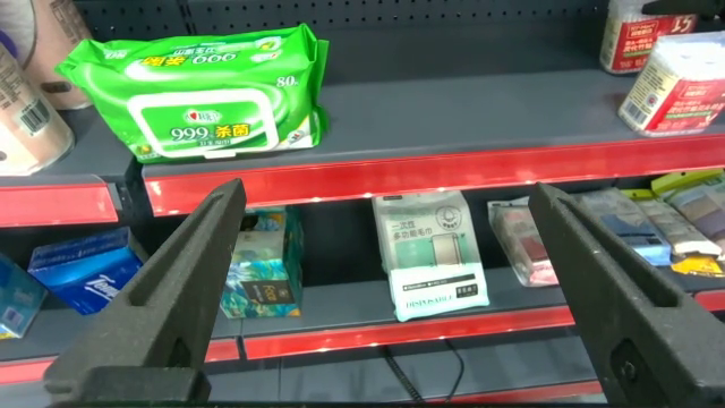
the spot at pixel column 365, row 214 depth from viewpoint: 80.4 centimetres
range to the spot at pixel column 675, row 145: 38.2 centimetres
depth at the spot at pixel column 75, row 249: 68.5 centimetres
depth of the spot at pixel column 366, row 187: 37.8 centimetres
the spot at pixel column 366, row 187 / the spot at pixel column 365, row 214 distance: 42.7 centimetres
